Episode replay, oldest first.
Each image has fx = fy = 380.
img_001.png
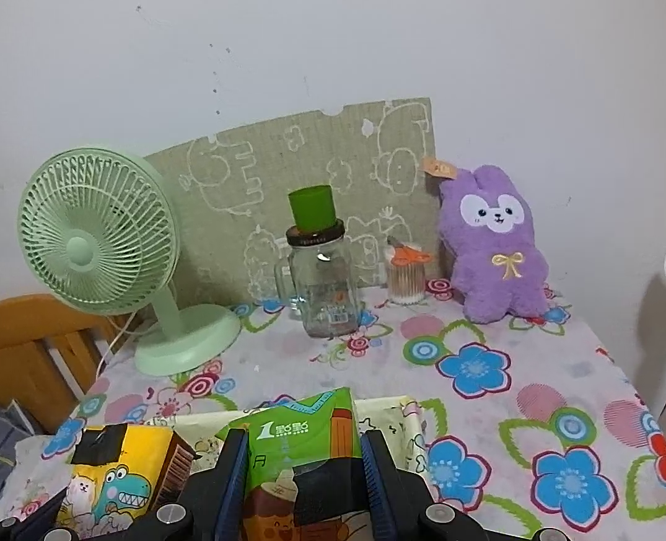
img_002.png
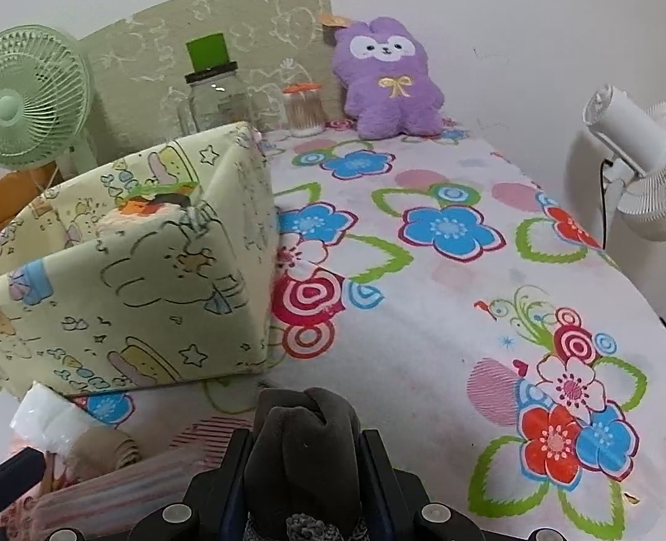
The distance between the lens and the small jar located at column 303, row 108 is 21 in.
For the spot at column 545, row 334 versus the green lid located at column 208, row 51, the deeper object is the green lid located at column 208, row 51.
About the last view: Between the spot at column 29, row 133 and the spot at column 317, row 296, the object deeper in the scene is the spot at column 29, row 133.
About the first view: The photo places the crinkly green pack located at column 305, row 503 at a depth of 3 in.
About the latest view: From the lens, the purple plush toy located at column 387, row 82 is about 18 in away.
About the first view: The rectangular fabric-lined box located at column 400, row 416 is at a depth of 9 in.
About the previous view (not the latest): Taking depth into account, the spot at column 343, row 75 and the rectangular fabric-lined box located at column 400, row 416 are 18 in apart.
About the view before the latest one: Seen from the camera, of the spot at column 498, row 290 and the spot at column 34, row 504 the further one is the spot at column 498, row 290.
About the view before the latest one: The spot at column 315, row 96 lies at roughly 20 in from the camera.
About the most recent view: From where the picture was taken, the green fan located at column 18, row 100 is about 13 in away.
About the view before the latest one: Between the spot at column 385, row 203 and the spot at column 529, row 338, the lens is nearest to the spot at column 529, row 338.
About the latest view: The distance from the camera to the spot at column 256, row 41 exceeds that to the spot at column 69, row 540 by 19 in.
